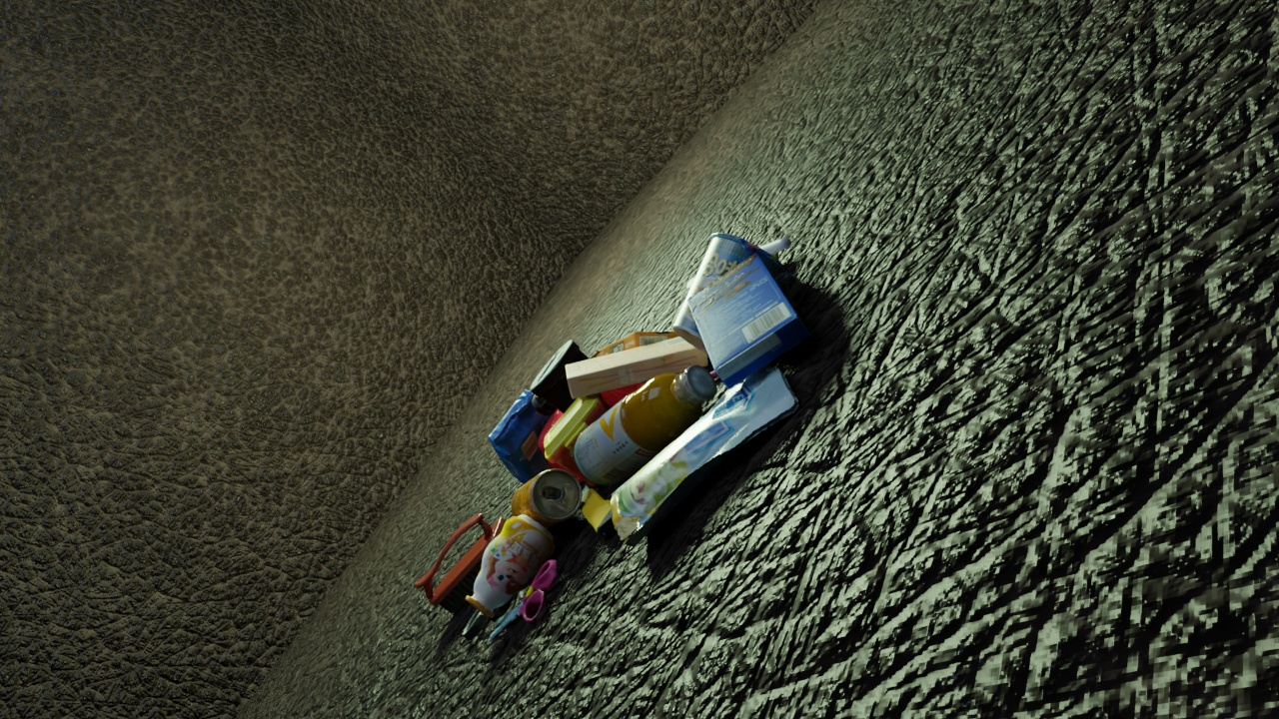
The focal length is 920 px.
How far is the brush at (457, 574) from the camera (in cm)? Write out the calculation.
Opposite edges: (477, 513), (435, 605)
True size across the view ~ 13.1 cm
Size in pixels = sqrt((477 - 435)**2 + (605 - 513)**2) = 101 px
Depth = focal length * true size / size in pixels = 920 * 13.1 / 101 = 119.3 cm
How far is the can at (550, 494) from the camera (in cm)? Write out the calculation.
Opposite edges: (511, 498), (581, 498)
True size across the view ~ 7.9 cm
Size in pixels = 581 - 511 = 70 px
Depth = focal length * true size / size in pixels = 920 * 7.9 / 70 = 103.8 cm
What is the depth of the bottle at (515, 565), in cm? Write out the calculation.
Opposite edges: (539, 522), (476, 609)
True size across the view ~ 11.6 cm
Size in pixels = sqrt((539 - 476)**2 + (609 - 522)**2) = 107 px
Depth = focal length * true size / size in pixels = 920 * 11.6 / 107 = 99.7 cm
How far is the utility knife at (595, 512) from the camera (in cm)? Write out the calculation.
Opposite edges: (595, 489), (595, 532)
True size across the view ~ 4.5 cm
Size in pixels = 532 - 489 = 43 px
Depth = focal length * true size / size in pixels = 920 * 4.5 / 43 = 96.3 cm
